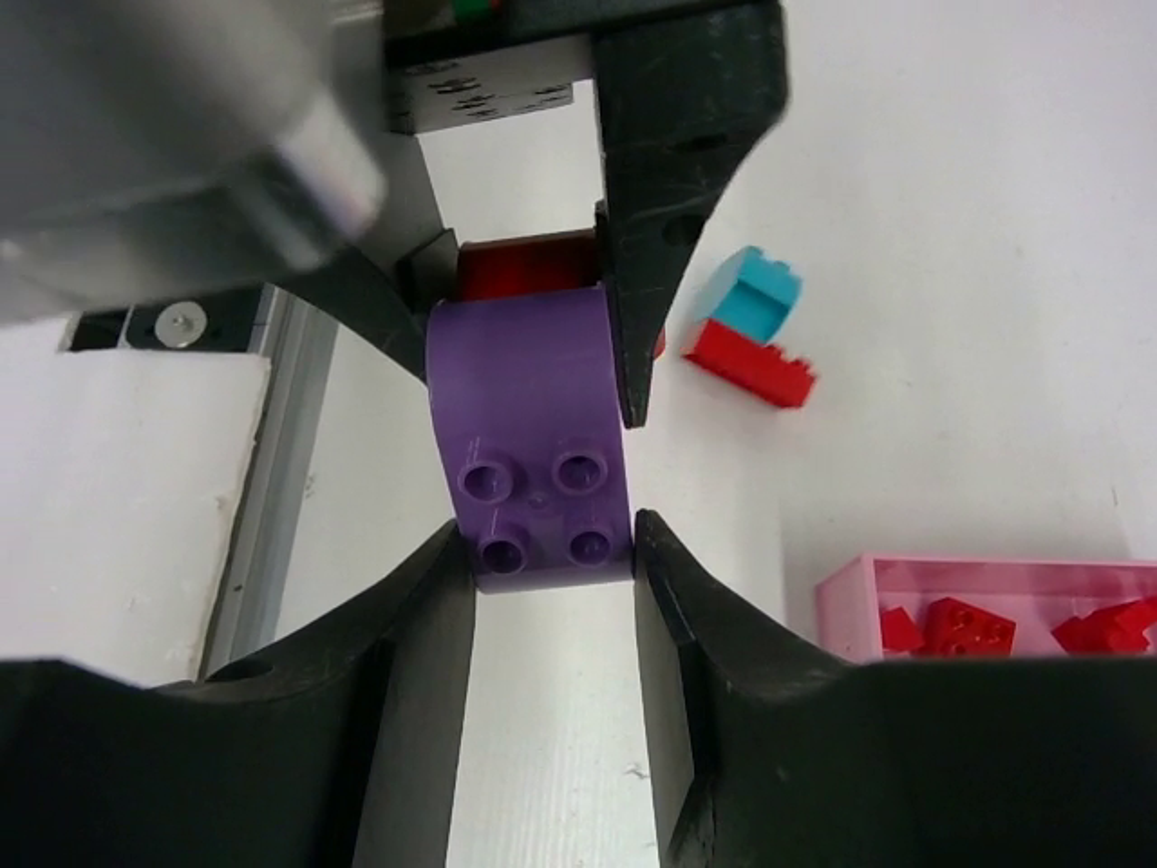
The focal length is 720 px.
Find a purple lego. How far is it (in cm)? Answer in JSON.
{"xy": [519, 369], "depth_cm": 11.8}
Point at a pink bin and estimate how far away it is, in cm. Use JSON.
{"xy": [1038, 595], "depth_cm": 34.4}
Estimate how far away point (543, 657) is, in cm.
34.4
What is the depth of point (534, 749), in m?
0.329
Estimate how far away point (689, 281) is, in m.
0.417
